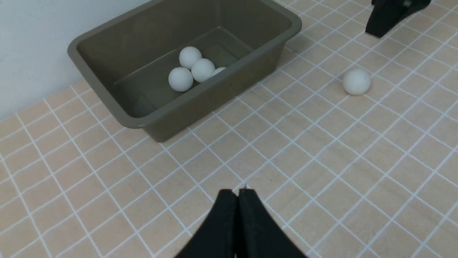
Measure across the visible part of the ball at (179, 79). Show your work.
Real size ≈ 3.9 cm
Endpoints: (168, 79), (193, 79)
Size in the image = 193 − 168 = 25 px
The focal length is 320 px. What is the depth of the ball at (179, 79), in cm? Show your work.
Depth = focal length × real size ÷ size in the image = 320 × 3.9 ÷ 25 = 49.9 cm
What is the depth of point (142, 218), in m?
0.412
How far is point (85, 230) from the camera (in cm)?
40.8
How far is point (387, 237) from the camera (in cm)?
37.4
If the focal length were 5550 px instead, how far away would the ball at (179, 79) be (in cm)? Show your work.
Depth = focal length × real size ÷ size in the image = 5550 × 3.9 ÷ 25 = 865.8 cm
